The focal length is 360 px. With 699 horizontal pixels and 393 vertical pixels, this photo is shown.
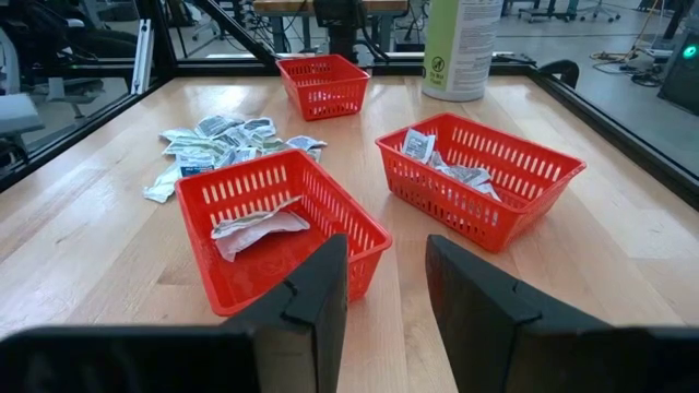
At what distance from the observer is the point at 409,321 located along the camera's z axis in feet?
0.78

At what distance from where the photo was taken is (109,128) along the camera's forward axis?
508 mm

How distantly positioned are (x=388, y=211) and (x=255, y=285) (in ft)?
0.46

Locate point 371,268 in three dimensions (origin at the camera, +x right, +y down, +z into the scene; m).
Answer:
(0.015, 0.046, 0.229)

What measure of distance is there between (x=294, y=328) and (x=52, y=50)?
891 mm

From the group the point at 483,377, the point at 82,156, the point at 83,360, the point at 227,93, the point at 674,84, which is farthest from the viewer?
the point at 674,84

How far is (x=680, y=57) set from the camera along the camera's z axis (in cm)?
218.3

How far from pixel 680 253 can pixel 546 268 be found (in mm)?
112

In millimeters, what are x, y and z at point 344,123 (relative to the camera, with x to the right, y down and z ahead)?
(-5, -101, 505)

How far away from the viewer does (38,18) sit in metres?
0.64

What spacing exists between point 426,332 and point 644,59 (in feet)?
11.85

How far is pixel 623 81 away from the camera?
2580 millimetres

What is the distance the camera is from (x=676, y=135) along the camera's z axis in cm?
184.1

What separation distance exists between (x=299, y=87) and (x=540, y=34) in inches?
149.20

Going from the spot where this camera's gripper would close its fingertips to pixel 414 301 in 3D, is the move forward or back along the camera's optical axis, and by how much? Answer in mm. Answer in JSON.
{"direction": "forward", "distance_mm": 141}

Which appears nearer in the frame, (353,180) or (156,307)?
(156,307)

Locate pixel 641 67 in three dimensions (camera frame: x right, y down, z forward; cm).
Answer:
(224.3, -98.3, 269.6)

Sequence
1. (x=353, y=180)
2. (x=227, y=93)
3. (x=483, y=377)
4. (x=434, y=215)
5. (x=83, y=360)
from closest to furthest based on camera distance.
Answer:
1. (x=83, y=360)
2. (x=483, y=377)
3. (x=434, y=215)
4. (x=353, y=180)
5. (x=227, y=93)

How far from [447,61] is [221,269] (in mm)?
440

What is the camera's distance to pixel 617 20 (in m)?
3.80

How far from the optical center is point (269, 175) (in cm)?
31.8

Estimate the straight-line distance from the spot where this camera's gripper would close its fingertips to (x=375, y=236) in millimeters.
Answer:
126

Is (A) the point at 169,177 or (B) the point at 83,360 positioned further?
(A) the point at 169,177

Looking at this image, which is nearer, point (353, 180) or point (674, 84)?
point (353, 180)

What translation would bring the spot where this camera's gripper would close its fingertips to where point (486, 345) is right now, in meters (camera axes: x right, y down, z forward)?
(0.016, 0.011, -0.040)

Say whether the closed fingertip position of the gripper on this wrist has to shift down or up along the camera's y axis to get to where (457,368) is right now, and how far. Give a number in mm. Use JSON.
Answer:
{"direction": "down", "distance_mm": 22}

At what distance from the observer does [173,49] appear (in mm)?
687
